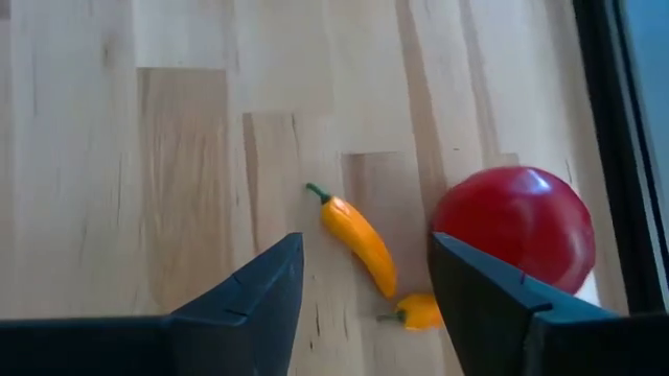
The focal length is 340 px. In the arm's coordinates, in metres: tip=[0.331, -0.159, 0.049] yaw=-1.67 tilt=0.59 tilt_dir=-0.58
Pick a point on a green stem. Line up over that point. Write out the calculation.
Green stem: pixel (312, 187)
Going straight down, the gripper lands at: (325, 245)
Error right in the picture ≈ -0.008 m
Error up in the picture ≈ 0.027 m
Picture right, in the arm's axes = (cos(yaw), sin(yaw)) = (cos(-1.67), sin(-1.67)) = (-0.099, -0.995)
Picture up, in the arm's axes = (-sin(yaw), cos(yaw)) = (0.995, -0.099)
Move = error right × picture right + error up × picture up = -0.008 × (-0.099, -0.995) + 0.027 × (0.995, -0.099) = (0.028, 0.005) m
Target = tip + move = (0.331, -0.159) + (0.028, 0.005) = (0.359, -0.154) m
Distance to move = √(0.028² + 0.005²) = 0.028 m
Lined up already (within 0.02 m)? 0.028 ≥ 0.02, so no
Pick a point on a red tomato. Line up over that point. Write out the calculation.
Red tomato: pixel (514, 212)
Going straight down, the gripper lands at: (325, 245)
Error right in the picture ≈ 0.066 m
Error up in the picture ≈ 0.014 m
Picture right, in the arm's axes = (cos(yaw), sin(yaw)) = (cos(-1.67), sin(-1.67)) = (-0.099, -0.995)
Picture up, in the arm's axes = (-sin(yaw), cos(yaw)) = (0.995, -0.099)
Move = error right × picture right + error up × picture up = 0.066 × (-0.099, -0.995) + 0.014 × (0.995, -0.099) = (0.007, -0.067) m
Target = tip + move = (0.331, -0.159) + (0.007, -0.067) = (0.338, -0.226) m
Distance to move = √(0.007² + (-0.067)²) = 0.067 m
Lined up already (within 0.02 m)? 0.067 ≥ 0.02, so no
